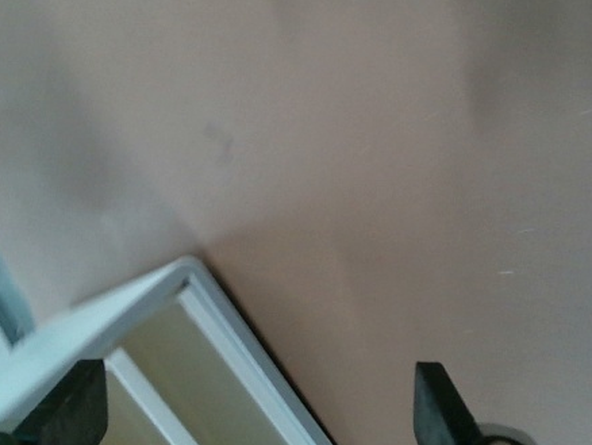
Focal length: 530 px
**What's the camera depth reading for point column 184, row 84 in cm? Leave out the unit.**
30.2

**What's the camera depth reading for point column 327, row 142 in cm? Leave out the unit.**
26.0

**What's the camera depth reading for point column 475, row 145 in cm? Leave out the unit.**
21.4

**What's the camera depth reading for point column 226, row 275 in cm? Leave out the unit.**
38.3

**What's the camera depth reading for point column 116, row 3 in cm? Leave out the unit.**
29.9

**What's the camera depth reading for point column 141, row 260 in cm? Leave out the unit.**
45.2

**How far does point column 353, row 268 lie from the point of view of this shot in cm? Leave out the unit.**
29.7

**Determine the distance from point column 475, row 145 to point column 353, row 268. (in cm) Leave out the unit.**
10.9

